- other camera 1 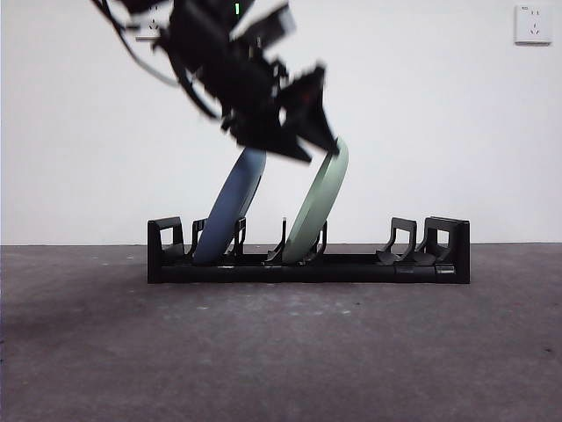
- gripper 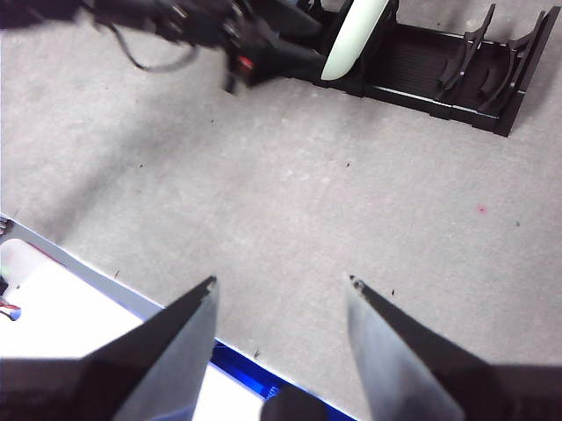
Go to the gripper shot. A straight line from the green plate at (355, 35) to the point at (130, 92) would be 0.401 m long.
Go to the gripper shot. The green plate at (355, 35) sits 0.396 m from the camera.
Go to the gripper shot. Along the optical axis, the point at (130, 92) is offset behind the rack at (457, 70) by 0.158 m.
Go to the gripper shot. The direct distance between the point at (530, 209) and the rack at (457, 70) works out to 0.187 m.
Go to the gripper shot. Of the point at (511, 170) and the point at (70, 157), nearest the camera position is the point at (511, 170).
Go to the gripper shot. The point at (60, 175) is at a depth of 0.608 m.
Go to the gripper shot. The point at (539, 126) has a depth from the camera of 0.451 m.
